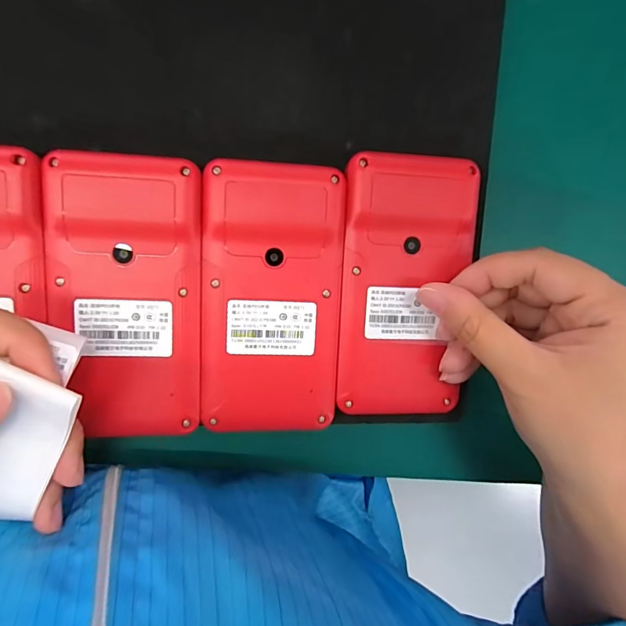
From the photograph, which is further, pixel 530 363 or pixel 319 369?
pixel 319 369

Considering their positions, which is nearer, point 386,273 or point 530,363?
point 530,363

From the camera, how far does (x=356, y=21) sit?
0.645 ft

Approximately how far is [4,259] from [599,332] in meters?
0.232

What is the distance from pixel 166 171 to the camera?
17.6 cm

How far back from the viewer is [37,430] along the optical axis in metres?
0.151

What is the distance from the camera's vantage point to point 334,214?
0.191 metres

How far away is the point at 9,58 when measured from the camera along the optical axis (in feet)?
0.589

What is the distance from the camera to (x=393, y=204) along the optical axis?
0.192 m

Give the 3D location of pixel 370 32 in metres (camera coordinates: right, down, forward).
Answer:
(0.026, -0.129, 0.199)

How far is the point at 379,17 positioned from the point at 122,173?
0.444 ft

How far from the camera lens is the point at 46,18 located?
0.179 meters

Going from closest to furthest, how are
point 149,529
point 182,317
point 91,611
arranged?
point 91,611, point 149,529, point 182,317

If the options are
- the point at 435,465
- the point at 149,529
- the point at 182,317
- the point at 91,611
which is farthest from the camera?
the point at 435,465

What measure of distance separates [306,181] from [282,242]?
0.028m

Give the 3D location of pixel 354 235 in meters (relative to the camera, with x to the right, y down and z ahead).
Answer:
(0.019, -0.035, 0.196)

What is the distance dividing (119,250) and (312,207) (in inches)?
3.26

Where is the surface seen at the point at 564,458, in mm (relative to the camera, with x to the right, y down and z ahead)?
(100, 57, 172)

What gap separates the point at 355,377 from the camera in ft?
0.679

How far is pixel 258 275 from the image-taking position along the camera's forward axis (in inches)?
7.52

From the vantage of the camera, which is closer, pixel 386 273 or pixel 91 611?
pixel 91 611

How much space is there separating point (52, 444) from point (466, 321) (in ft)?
0.537

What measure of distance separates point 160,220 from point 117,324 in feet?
0.158
